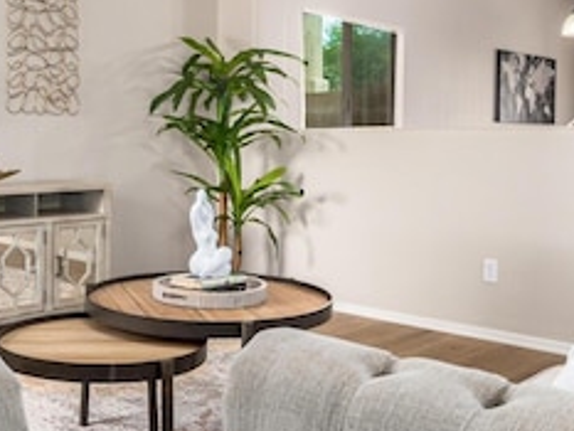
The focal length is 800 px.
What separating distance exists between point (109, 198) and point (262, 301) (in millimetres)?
1695

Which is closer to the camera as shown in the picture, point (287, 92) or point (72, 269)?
point (72, 269)

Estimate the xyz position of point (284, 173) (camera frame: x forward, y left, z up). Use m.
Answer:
(5.10, 0.03, 0.27)

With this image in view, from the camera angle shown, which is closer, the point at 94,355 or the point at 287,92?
the point at 94,355

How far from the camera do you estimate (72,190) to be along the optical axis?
4055 millimetres

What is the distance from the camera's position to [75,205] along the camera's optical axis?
165 inches

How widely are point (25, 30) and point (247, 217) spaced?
185 centimetres

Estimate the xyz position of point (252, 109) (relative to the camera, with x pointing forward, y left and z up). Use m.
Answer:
(4.88, 0.22, 0.65)

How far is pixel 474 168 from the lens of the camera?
14.9 feet

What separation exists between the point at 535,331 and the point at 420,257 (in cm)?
71

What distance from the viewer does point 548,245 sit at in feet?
14.2

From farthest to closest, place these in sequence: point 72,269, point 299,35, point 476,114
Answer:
point 476,114
point 299,35
point 72,269

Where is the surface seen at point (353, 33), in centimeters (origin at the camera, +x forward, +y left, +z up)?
(644, -51, 146)

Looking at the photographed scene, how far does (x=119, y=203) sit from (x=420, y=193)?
1.75 metres

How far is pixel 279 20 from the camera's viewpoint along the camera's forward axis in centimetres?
531

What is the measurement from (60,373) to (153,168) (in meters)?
2.96

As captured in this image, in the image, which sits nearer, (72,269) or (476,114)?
(72,269)

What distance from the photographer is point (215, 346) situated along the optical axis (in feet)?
14.0

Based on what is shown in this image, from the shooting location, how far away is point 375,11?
6.54 metres

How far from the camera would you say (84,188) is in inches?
160

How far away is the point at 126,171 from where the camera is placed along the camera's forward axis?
4.78 meters

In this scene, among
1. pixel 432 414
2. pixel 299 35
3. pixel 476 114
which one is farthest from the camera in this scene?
pixel 476 114

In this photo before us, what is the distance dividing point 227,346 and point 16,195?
133 centimetres
